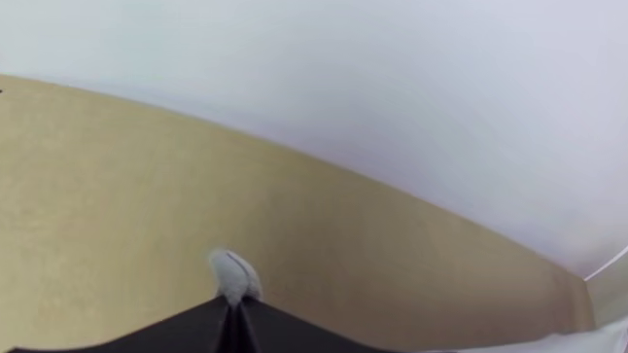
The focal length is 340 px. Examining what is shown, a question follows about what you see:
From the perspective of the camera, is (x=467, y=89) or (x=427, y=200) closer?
(x=467, y=89)

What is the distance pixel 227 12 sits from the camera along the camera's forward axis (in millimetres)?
232

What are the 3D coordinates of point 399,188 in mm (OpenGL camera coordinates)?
(104, -12, -402)

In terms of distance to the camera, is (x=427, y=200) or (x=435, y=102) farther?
(x=427, y=200)

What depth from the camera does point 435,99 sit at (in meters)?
0.310

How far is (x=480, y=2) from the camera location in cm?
23.2

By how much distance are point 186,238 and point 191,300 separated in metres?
0.045

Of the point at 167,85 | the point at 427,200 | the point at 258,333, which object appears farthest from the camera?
the point at 427,200

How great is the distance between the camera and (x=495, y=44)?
26.2 cm

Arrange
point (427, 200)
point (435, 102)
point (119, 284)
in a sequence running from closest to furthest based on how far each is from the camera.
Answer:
point (119, 284) < point (435, 102) < point (427, 200)

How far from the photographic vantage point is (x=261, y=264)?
9.15 inches

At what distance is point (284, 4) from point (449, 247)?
0.996ft

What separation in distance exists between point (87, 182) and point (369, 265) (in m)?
0.239

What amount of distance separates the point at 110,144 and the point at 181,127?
66 mm

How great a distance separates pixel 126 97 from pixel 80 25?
0.283ft

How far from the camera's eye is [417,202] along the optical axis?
0.383m

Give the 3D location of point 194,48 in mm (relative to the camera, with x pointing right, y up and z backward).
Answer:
(-92, 109, -252)

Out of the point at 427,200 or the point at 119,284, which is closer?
the point at 119,284

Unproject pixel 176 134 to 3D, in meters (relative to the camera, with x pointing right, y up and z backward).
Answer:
(-0.116, 0.038, -0.271)

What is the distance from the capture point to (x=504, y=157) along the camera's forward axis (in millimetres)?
371

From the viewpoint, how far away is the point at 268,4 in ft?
0.760

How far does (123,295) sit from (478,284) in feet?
1.216

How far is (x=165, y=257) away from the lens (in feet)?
0.655
